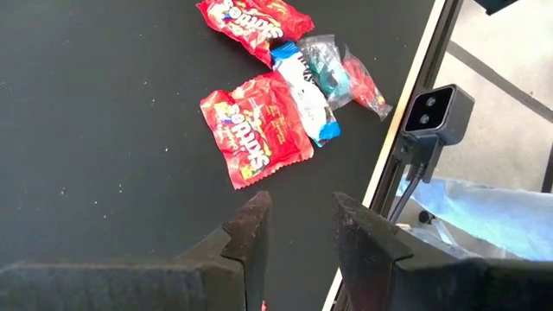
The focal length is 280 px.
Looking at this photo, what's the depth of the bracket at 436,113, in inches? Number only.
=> 9.5
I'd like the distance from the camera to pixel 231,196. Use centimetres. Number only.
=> 22.8
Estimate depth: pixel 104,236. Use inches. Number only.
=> 7.9
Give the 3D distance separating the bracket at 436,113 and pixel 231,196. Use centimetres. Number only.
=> 18.9
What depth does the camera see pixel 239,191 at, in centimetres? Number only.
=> 23.0
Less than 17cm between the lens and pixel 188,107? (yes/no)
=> no
